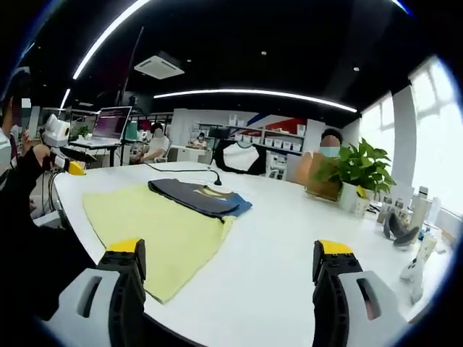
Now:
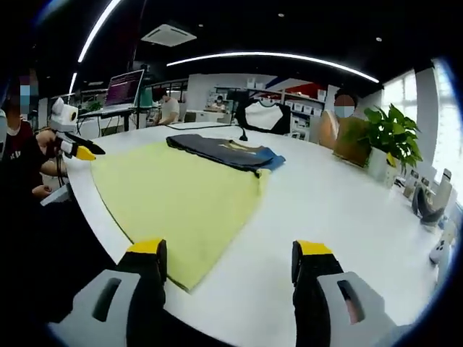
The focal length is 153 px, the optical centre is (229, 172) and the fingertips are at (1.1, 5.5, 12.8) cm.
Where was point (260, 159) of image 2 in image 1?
[228, 206]
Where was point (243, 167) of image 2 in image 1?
[211, 214]
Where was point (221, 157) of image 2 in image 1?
[193, 204]
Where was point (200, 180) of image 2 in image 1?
[175, 225]
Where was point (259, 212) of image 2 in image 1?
[220, 252]
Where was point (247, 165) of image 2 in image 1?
[214, 213]
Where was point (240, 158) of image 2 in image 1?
[210, 205]
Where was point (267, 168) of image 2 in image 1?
[232, 215]
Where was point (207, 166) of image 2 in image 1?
[180, 212]
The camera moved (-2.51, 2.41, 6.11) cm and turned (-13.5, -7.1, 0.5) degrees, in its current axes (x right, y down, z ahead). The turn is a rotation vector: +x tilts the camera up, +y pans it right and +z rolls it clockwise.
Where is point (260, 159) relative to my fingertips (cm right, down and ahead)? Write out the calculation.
In image 1: (228, 206)
Lens distortion: small
With the camera's turn undone = (228, 206) rotated by (13.5, 7.1, -0.5) degrees = (247, 169)
Parallax in x = 247 − 260 = -13 px
Pixels from centre = 247 − 229 = 18 px
Depth = (focal length × move right − pixels from centre × move ahead) / parallax = (153 × (-2.51) − 18 × 6.11) / (-13) = (-384.03 − 109.98) / (-13) = -494.01 / (-13) = 38.0 cm
Right of the camera ≈ 7.6 cm
Down from the camera ≈ -3.4 cm
From the fingertips = (right, down, depth) − fingertips = (7.6, -3.4, 38.0) − (1.1, 5.5, 12.8) = (6.5, -8.9, 25.2) cm
Between the fingers? no
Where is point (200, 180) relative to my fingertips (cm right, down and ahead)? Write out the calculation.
In image 1: (175, 225)
Lens distortion: small
With the camera's turn undone = (175, 225) rotated by (13.5, 7.1, -0.5) degrees = (198, 186)
Parallax in y = 186 − 180 = 6 px, too small to triangulate
Depth by eye ≈ 25.5 cm
Right of the camera = (x − centre x) × depth / focal length = (200 − 229) × 25.5 / 153 = -4.8 cm
Down from the camera = (y − centre y) × depth / focal length = (180 − 172) × 25.5 / 153 = 1.3 cm
From the fingertips = (right, down, depth) − fingertips = (-4.8, 1.3, 25.5) − (1.1, 5.5, 12.8) = (-5.9, -4.2, 12.7) cm
Between the fingers? no
